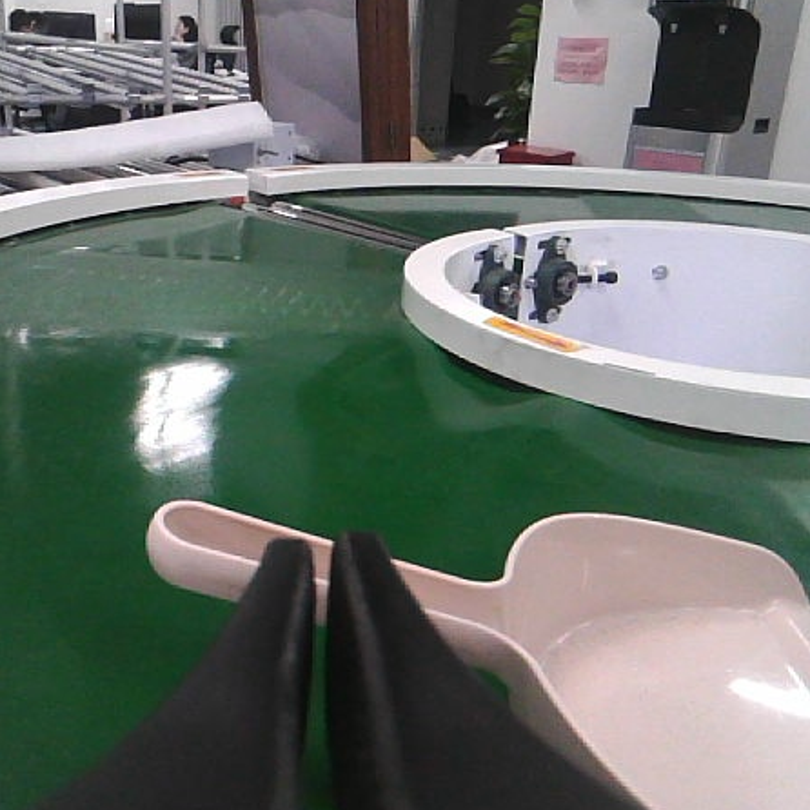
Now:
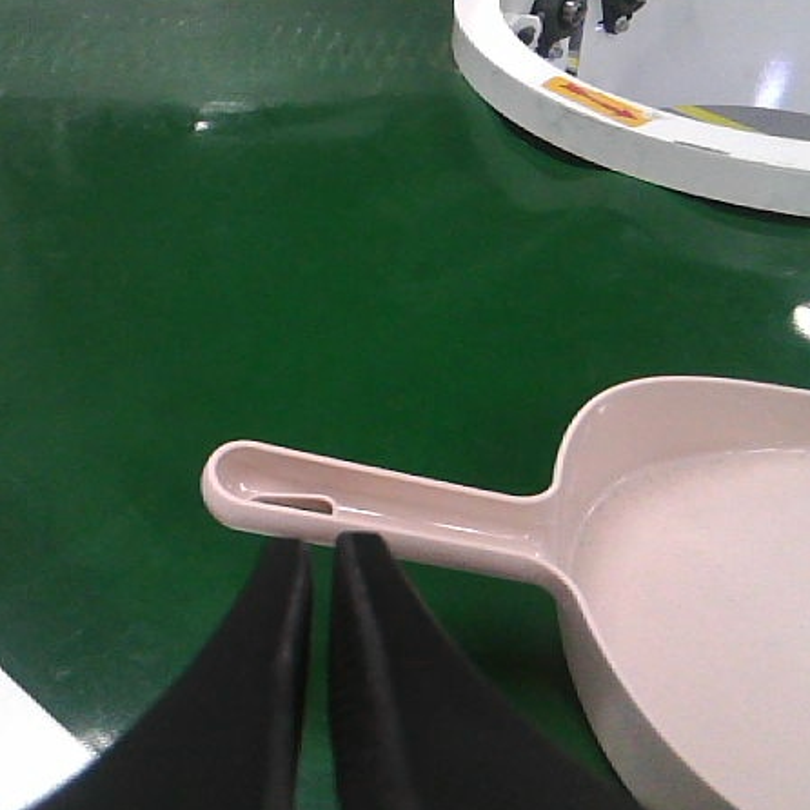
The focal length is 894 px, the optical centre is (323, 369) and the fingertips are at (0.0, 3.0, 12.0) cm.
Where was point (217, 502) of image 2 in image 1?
[160, 545]
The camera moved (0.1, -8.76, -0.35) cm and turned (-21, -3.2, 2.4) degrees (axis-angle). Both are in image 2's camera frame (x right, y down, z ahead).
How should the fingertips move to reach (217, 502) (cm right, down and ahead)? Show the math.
Same point in image 1: (160, 545)
Lens distortion: small
Corrected for the turn = (160, 545) rotated by (21, 3.2, -2.4) degrees = (213, 219)
Disparity in y = 219 − 502 = -283 px
Pixels from centre = 219 − 369 = -150 px
Depth = (focal length × move down − pixels from centre × move ahead) ÷ disparity = (894 × (-8.76) − (-150) × (-0.35)) ÷ (-283) = (-7831.44 − 52.5) ÷ (-283) = -7883.94 ÷ (-283) = 27.9 cm
Right of the camera = (x − centre x) × depth ÷ focal length = (217 − 323) × 27.9 ÷ 894 = -3.3 cm
Down from the camera = (y − centre y) × depth ÷ focal length = (502 − 369) × 27.9 ÷ 894 = 4.2 cm
Offset = (right, down, depth) − fingertips = (-3.3, 4.2, 27.9) − (0.0, 3.0, 12.0) = (-3.3, 1.2, 15.9) cm
If I closed now, would that point be between the fingertips? no
